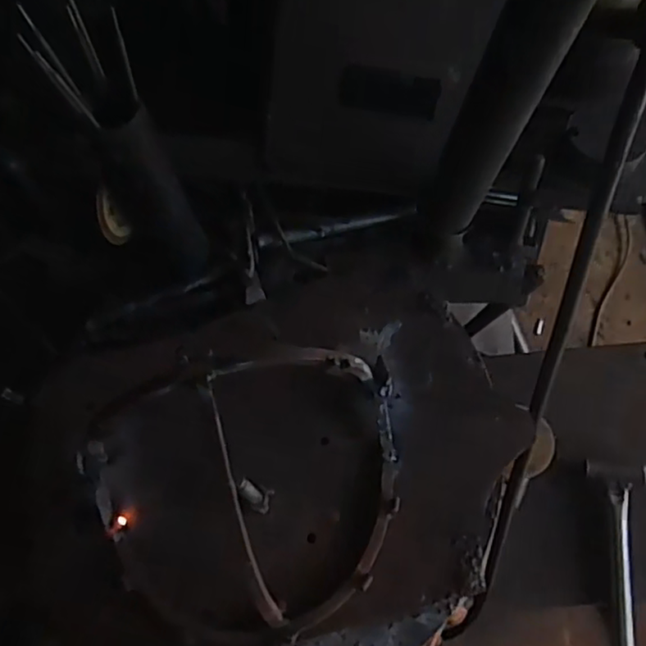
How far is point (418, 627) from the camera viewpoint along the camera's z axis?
1.547 ft

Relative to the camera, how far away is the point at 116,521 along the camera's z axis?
1.643 ft

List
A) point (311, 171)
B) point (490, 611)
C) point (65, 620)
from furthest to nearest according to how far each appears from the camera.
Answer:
point (490, 611)
point (311, 171)
point (65, 620)

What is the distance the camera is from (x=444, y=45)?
1.846 ft

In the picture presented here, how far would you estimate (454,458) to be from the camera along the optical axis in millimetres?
513

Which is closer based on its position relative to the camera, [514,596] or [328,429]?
[328,429]

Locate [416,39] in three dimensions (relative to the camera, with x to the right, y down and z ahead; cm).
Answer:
(8.4, -25.6, 56.6)

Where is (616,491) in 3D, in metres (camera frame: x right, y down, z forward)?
(0.357, 0.205, 0.758)

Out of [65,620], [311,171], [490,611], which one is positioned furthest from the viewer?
[490,611]

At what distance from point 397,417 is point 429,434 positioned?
0.030 metres

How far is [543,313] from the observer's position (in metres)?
1.461

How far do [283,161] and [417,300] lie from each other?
19.2cm

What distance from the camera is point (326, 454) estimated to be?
523 mm

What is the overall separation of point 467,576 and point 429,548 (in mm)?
34

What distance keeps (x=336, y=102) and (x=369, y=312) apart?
0.203 metres

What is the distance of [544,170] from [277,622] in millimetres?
450

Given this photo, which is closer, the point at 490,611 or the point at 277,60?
the point at 277,60

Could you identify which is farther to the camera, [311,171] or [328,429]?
[311,171]

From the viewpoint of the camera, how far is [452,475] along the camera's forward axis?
507mm

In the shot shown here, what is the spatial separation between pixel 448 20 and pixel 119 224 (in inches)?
13.55

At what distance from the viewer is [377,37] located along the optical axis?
0.570 m

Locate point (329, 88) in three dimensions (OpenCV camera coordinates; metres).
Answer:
(0.006, -0.220, 0.588)

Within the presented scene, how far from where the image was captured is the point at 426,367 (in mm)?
551
